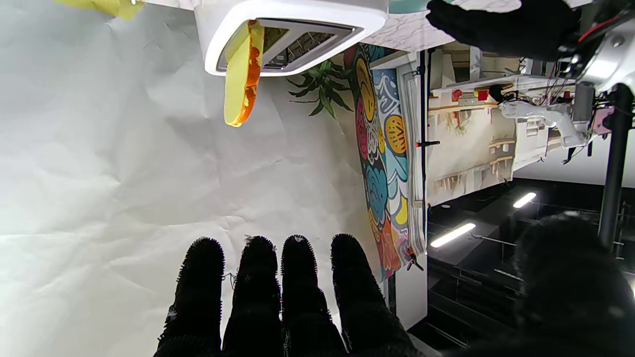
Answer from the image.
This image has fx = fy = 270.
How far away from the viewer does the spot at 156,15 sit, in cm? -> 77.3cm.
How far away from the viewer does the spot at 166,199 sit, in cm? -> 76.8cm.
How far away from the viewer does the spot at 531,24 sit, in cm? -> 32.3cm.
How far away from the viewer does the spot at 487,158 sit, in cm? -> 321.0cm.
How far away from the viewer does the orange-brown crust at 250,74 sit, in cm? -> 23.6cm.
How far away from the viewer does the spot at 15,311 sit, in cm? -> 56.9cm.
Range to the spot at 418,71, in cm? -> 133.0cm.
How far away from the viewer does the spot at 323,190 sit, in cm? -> 102.3cm.
